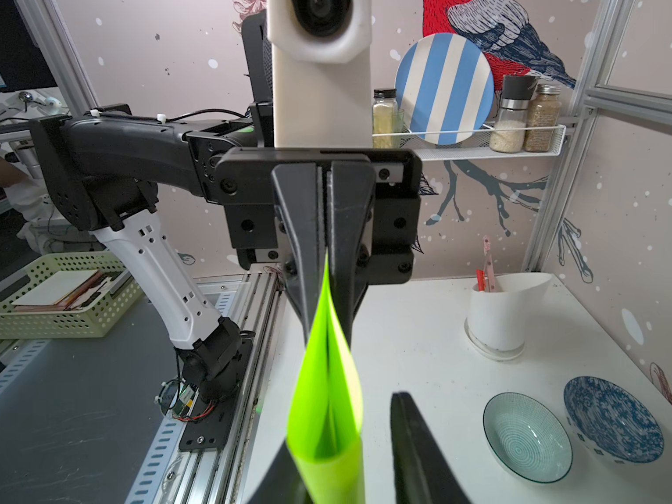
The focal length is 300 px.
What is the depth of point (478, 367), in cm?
56.7
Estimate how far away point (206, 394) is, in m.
0.503
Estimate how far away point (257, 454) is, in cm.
45.8
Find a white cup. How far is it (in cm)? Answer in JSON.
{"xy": [500, 311], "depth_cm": 51.9}
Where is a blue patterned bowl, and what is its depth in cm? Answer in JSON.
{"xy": [614, 426], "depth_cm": 46.1}
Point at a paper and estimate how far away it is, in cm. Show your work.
Location: (327, 406)
Edge pixels: (297, 381), (358, 381)
Apparent size = 358 - 297 = 61 px
Real size ≈ 1.4 cm
Distance = focal length × real size / apparent size = 300 × 1.4 / 61 = 6.9 cm
